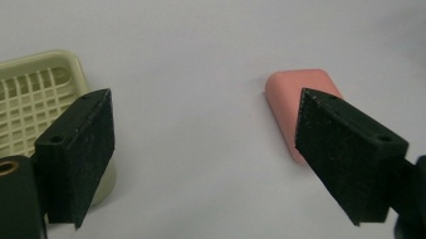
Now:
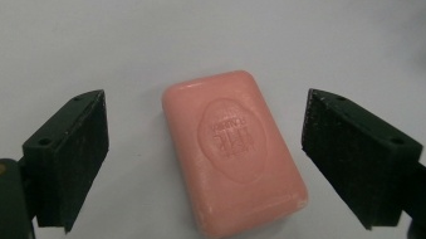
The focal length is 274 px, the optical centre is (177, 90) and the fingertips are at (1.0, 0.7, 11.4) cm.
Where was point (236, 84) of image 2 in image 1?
[318, 76]
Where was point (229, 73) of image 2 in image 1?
[312, 69]
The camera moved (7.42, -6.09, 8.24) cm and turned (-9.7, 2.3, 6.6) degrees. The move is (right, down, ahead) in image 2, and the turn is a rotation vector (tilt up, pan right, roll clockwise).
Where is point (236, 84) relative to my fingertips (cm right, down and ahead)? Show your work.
Same point in image 1: (318, 76)
Lens distortion: small
Corrected for the turn = (318, 76) rotated by (9.7, -2.3, -6.6) degrees = (303, 14)
Shift in y = 14 − 84 = -70 px
Pixels from centre = 14 − 90 = -76 px
Depth = (focal length × move down − pixels from centre × move ahead) / shift = (274 × (-6.09) − (-76) × 8.24) / (-70) = (-1668.66 − (-626.24)) / (-70) = -1042.42 / (-70) = 14.9 cm
Right of the camera = (x − centre x) × depth / focal length = (236 − 177) × 14.9 / 274 = 3.2 cm
Down from the camera = (y − centre y) × depth / focal length = (84 − 90) × 14.9 / 274 = -0.3 cm
Offset = (right, down, depth) − fingertips = (3.2, -0.3, 14.9) − (1.0, 0.7, 11.4) = (2.2, -1.0, 3.5) cm
If I closed now, would that point be between the fingertips? no
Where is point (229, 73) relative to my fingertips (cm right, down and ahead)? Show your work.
Same point in image 1: (312, 69)
Lens distortion: small
Corrected for the turn = (312, 69) rotated by (9.7, -2.3, -6.6) degrees = (297, 7)
Shift in x = 297 − 229 = 68 px
Pixels from centre = 297 − 177 = 120 px
Depth = (focal length × move right − pixels from centre × move ahead) / shift = (274 × 7.42 − 120 × 8.24) / 68 = (2033.08 − 988.8) / 68 = 1044.28 / 68 = 15.4 cm
Right of the camera = (x − centre x) × depth / focal length = (229 − 177) × 15.4 / 274 = 2.9 cm
Down from the camera = (y − centre y) × depth / focal length = (73 − 90) × 15.4 / 274 = -1.0 cm
Offset = (right, down, depth) − fingertips = (2.9, -1.0, 15.4) − (1.0, 0.7, 11.4) = (1.9, -1.7, 4.0) cm
If I closed now, would that point be between the fingertips? no
